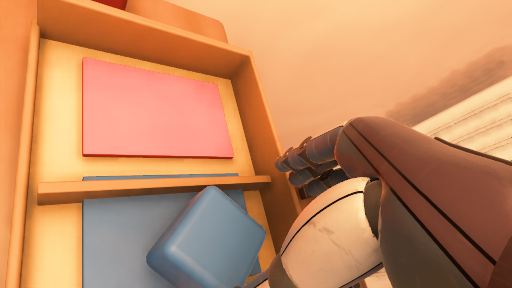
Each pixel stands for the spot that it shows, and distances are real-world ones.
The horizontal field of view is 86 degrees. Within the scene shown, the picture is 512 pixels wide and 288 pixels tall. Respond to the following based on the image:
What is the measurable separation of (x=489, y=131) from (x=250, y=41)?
789 millimetres

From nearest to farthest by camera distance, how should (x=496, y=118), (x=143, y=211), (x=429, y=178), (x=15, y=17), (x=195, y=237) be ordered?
(x=429, y=178) → (x=195, y=237) → (x=143, y=211) → (x=15, y=17) → (x=496, y=118)

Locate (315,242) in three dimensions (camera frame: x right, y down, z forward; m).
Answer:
(0.017, 0.027, 0.076)

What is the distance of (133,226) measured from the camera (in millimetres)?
161

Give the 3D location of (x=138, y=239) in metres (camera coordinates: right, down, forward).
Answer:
(-0.068, 0.055, 0.159)

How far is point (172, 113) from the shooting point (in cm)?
21.3

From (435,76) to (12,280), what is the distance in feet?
3.38

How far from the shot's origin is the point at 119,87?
0.648 feet

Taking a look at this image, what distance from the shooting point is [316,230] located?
0.08 m

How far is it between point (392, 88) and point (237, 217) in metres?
0.85

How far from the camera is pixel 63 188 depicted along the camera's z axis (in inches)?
5.41

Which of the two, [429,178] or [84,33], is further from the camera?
[84,33]

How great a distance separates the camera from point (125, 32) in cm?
20.0

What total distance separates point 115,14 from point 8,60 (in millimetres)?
73

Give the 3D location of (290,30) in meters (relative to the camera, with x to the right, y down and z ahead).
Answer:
(0.066, -0.218, 0.527)

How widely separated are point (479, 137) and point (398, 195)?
3.344ft

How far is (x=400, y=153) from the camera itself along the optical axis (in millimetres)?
74

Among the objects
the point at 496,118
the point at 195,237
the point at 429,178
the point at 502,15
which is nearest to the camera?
the point at 429,178

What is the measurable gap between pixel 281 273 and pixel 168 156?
13.4 centimetres

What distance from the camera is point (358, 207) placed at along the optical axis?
7.1cm

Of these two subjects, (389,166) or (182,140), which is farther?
(182,140)

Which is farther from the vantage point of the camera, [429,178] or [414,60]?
[414,60]

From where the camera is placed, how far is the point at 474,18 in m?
0.64
